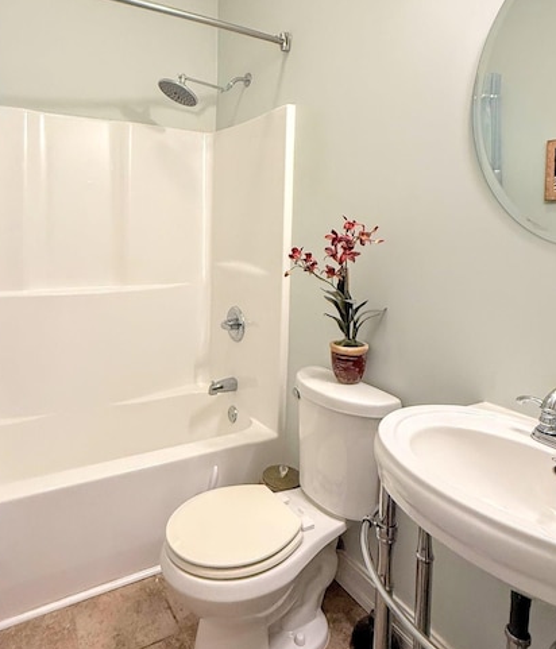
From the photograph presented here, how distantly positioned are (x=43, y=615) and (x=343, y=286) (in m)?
1.47

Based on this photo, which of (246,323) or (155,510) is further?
(246,323)

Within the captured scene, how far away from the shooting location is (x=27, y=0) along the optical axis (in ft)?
6.09

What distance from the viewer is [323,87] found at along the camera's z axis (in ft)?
5.43

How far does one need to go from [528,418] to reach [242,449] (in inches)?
40.4

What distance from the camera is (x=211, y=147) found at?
2334 mm

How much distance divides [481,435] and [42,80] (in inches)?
84.3

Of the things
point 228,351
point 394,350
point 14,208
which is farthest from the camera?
point 228,351

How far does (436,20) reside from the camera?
1.28 metres

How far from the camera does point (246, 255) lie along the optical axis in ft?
6.82

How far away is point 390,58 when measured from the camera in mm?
1406

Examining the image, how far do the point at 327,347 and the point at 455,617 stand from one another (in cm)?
87

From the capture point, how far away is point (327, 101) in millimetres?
1642

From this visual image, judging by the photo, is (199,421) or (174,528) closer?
(174,528)

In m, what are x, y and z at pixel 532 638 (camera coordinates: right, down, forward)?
(0.58, 0.73, 1.12)

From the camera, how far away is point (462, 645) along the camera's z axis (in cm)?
127

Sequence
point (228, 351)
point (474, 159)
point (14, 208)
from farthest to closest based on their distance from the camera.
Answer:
1. point (228, 351)
2. point (14, 208)
3. point (474, 159)

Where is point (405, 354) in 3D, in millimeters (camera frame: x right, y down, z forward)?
(369, 89, 1399)

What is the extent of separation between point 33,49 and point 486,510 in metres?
2.31

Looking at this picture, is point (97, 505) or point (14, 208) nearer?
point (97, 505)

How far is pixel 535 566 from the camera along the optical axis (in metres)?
0.63

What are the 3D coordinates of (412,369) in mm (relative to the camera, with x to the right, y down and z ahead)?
(383, 131, 1379)

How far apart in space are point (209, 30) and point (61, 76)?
2.60ft
